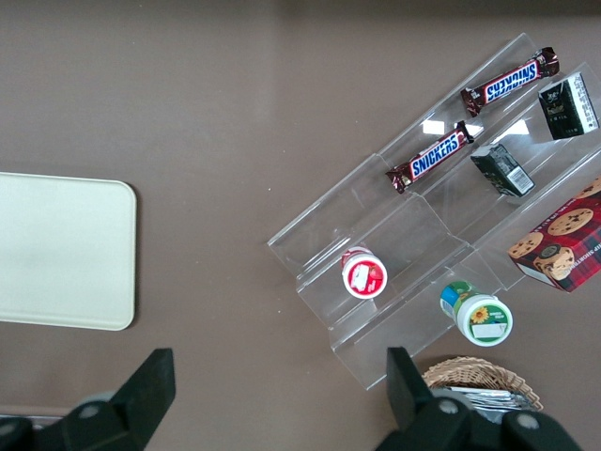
Let me know the depth of the surface at (205,329). A rough figure will do.
About 642 mm.

Let me know the depth of the surface at (335,141). A rough figure will do.
About 592 mm.

Let me know the depth of the surface at (511,143). A rough figure will do.
About 572 mm.

